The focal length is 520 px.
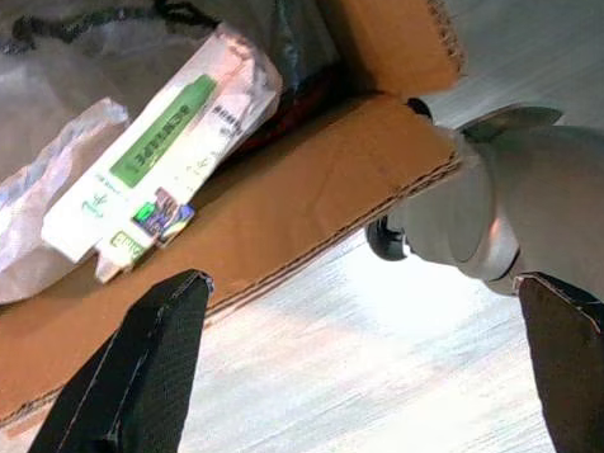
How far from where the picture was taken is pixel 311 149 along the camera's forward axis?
11.72 inches

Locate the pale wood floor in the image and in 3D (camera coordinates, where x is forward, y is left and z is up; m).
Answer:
[338, 439], at (0.705, -0.050, -0.294)

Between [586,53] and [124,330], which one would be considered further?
[586,53]

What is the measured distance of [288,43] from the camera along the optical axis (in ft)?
1.501

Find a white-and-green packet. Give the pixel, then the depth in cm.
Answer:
(161, 147), 29.5 cm

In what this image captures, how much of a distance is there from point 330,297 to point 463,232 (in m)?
0.387

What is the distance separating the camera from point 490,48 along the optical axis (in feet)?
1.912

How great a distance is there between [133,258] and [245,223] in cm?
7.3

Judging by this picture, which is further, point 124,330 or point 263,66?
point 263,66

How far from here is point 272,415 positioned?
69.3 cm

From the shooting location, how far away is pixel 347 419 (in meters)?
0.697

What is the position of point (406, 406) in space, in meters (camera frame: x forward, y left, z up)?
(0.696, -0.143, -0.247)

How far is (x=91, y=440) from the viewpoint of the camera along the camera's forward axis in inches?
2.60

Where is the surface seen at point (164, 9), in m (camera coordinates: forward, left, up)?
(0.355, 0.092, 0.146)

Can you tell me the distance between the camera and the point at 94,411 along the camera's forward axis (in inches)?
2.74

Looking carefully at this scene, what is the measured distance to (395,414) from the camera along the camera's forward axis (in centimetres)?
69.9

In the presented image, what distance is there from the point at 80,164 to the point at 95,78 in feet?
0.269

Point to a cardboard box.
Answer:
(237, 250)

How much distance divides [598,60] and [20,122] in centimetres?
59.4
